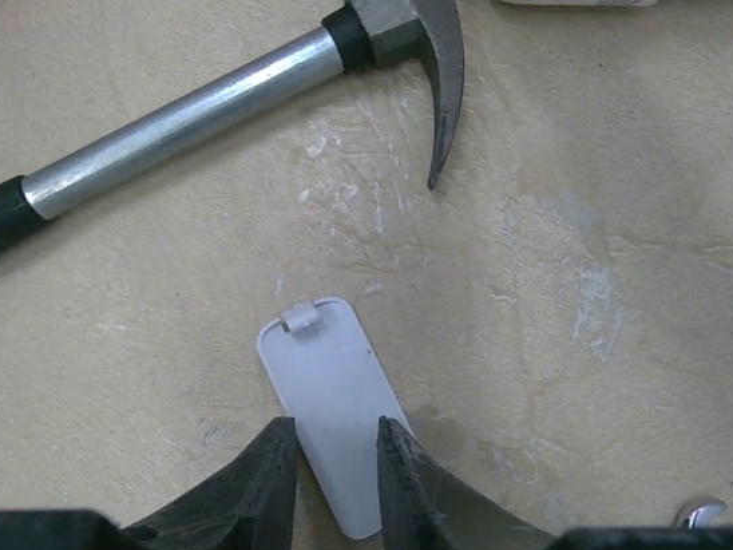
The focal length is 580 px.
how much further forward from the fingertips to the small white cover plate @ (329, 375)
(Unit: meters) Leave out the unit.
0.014
